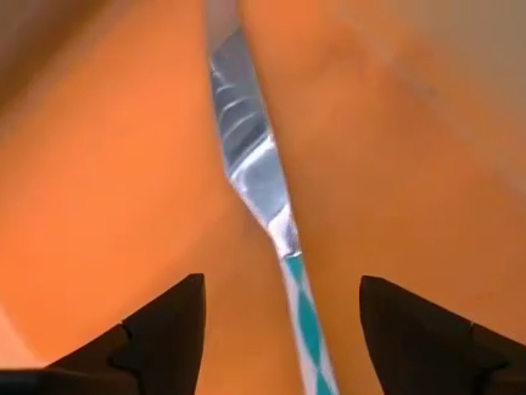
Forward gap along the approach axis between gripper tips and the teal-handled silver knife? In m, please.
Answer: 0.031 m
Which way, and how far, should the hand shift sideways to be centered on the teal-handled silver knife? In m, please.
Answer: 0.009 m left
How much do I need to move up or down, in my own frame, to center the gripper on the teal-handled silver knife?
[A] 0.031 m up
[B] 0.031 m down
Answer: [A]
